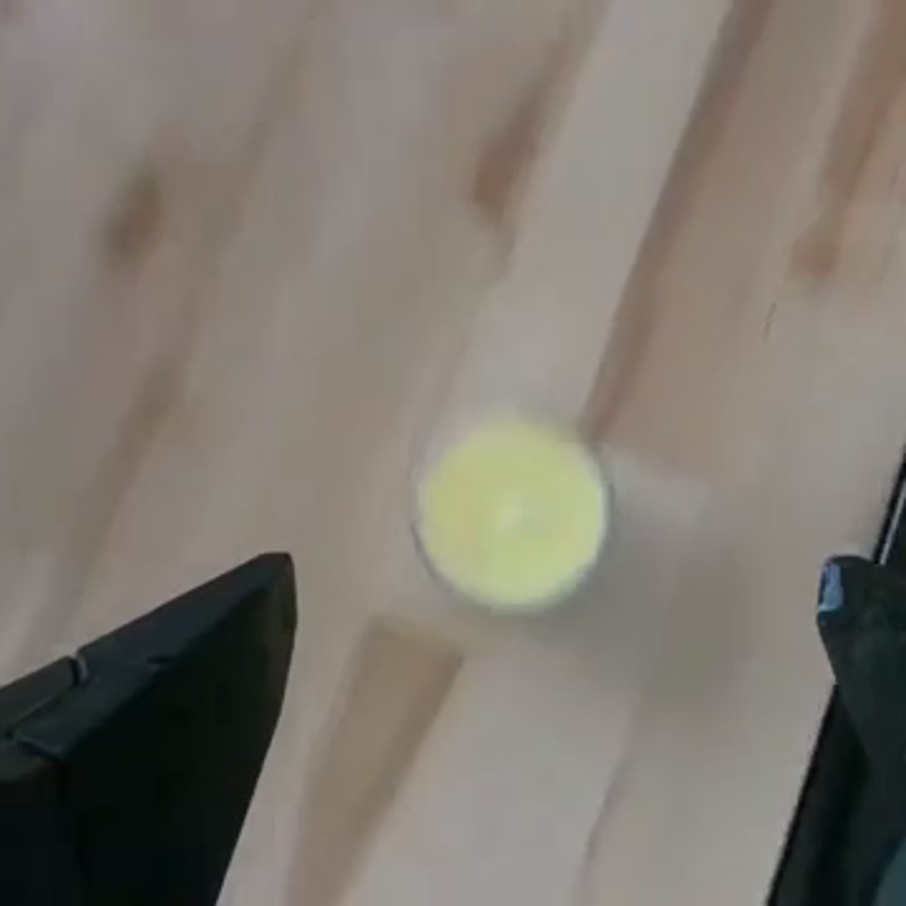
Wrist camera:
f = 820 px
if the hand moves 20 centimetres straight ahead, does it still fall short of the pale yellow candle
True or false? False
